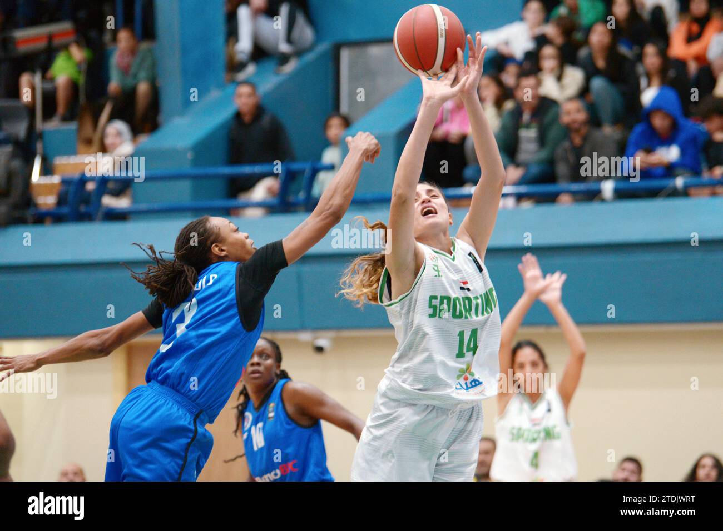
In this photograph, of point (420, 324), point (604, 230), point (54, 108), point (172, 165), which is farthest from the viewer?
point (54, 108)

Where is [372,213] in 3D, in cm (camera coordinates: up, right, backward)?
(40, 9, -776)

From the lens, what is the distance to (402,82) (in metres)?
10.9

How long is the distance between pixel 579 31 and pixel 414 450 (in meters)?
5.98

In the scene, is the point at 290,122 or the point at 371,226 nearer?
the point at 371,226

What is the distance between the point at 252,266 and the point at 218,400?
0.56 m

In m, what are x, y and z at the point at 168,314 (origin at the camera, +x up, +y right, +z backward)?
(-0.21, -0.80, -4.25)

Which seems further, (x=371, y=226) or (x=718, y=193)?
(x=718, y=193)

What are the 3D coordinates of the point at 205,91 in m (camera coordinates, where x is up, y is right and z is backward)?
(1.78, -1.59, -10.40)

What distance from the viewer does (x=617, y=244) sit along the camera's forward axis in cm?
716

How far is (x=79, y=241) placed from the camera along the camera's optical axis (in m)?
8.44

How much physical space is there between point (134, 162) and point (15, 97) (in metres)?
2.39

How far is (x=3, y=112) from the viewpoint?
9.57m

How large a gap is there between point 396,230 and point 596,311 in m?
3.72

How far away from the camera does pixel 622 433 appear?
24.5 ft

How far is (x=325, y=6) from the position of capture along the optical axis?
11.6m

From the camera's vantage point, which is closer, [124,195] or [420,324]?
[420,324]

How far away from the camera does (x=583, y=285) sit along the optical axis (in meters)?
7.23

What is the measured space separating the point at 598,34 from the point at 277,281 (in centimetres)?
330

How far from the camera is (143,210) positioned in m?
8.50

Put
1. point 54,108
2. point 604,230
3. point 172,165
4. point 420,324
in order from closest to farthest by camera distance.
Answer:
1. point 420,324
2. point 604,230
3. point 172,165
4. point 54,108

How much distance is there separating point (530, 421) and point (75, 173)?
557 cm

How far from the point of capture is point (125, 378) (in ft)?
28.2
